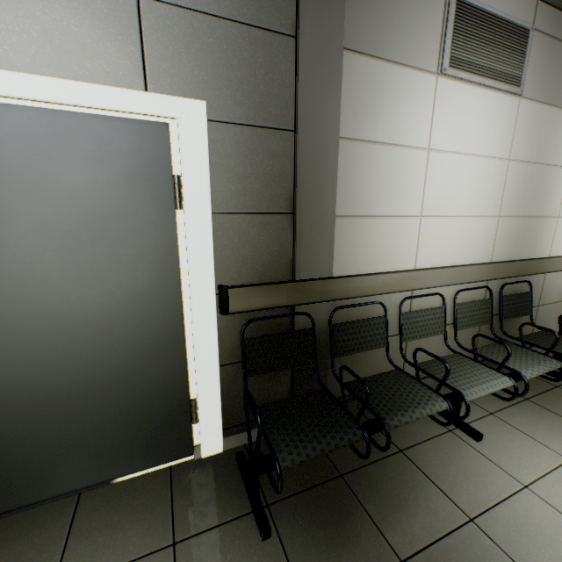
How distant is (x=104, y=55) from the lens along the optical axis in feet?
4.26

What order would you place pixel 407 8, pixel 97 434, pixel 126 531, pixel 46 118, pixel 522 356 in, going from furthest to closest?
pixel 522 356, pixel 407 8, pixel 97 434, pixel 126 531, pixel 46 118

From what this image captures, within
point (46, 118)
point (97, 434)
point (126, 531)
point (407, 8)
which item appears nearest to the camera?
point (46, 118)

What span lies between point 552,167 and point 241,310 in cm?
340

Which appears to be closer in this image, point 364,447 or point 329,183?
point 329,183

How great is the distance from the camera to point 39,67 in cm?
122

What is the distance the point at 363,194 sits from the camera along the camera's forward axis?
2004 mm

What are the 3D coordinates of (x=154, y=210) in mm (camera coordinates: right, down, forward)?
(-676, -376, 1496)

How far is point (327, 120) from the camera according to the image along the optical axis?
68.7 inches

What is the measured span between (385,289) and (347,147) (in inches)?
42.4

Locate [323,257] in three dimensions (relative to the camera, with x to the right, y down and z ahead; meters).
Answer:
(0.29, -0.16, 1.95)

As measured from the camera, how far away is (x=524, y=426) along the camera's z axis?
7.29 feet

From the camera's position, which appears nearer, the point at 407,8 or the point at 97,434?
the point at 97,434

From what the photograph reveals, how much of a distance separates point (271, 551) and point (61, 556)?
3.35 ft

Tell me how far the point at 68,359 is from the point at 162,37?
5.57 ft

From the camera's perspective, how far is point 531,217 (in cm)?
284

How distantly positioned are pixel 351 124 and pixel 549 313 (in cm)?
346

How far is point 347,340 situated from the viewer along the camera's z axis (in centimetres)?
211

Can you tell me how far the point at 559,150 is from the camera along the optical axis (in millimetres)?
2783

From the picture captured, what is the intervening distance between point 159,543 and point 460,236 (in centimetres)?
299

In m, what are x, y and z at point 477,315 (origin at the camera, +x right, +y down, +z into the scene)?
(1.87, 0.33, 2.67)

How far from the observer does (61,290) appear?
55.5 inches

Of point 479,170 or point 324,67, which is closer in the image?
point 324,67
